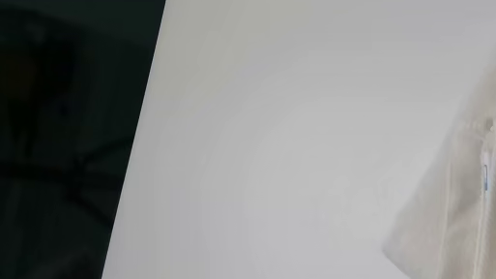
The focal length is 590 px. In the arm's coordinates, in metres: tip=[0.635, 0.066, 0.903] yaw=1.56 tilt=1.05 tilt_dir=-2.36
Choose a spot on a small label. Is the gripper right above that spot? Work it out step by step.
Small label: pixel (485, 172)
Where the gripper would land: right of the image
Offset right in the image ≈ -0.072 m
Offset up in the image ≈ 0.043 m
Image right, in the arm's axes = (cos(yaw), sin(yaw)) = (cos(1.56), sin(1.56)) = (0.011, 1.000)
Image up, in the arm's axes = (-sin(yaw), cos(yaw)) = (-1.000, 0.011)
Move = offset right × image right + offset up × image up = -0.072 × (0.011, 1.000) + 0.043 × (-1.000, 0.011) = (-0.044, -0.072) m
Target = tip + move = (0.635, 0.066) + (-0.044, -0.072) = (0.591, -0.006) m
Distance to move = √((-0.044)² + (-0.072)²) = 0.084 m
Lined up (within 0.02 m)? 0.084 ≥ 0.02, so no
